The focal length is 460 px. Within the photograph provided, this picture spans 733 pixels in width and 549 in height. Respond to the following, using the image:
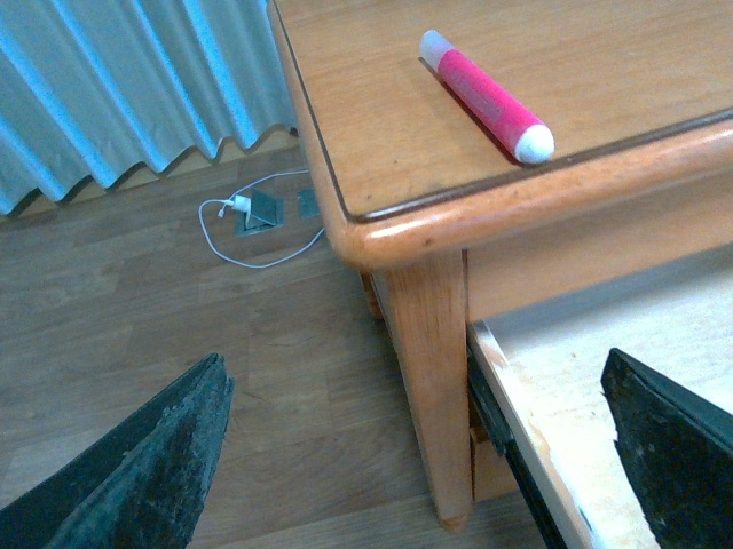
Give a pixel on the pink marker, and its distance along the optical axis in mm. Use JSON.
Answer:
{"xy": [488, 96], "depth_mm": 197}

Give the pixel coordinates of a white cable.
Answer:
(215, 252)

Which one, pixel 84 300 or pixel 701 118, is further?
pixel 84 300

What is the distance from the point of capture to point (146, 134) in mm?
1165

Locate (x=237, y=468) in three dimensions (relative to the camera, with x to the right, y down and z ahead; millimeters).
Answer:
(-190, 277, 673)

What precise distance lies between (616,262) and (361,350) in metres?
0.576

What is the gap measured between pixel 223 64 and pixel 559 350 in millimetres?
1064

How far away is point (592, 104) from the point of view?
20.3 cm

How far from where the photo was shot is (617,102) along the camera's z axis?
0.660ft

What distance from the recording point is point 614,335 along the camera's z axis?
33.5 cm

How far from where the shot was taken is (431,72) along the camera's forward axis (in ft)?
0.844

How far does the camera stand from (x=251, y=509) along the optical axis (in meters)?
0.628

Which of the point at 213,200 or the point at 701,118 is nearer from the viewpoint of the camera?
the point at 701,118

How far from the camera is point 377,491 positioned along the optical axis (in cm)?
61.6

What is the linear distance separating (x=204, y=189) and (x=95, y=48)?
38.0 cm

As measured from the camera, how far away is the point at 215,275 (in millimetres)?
965

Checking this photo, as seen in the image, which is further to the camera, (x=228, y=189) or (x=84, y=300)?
(x=228, y=189)

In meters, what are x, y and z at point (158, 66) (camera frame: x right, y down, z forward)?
(-0.489, -0.506, 1.070)

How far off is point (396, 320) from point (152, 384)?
2.338 ft
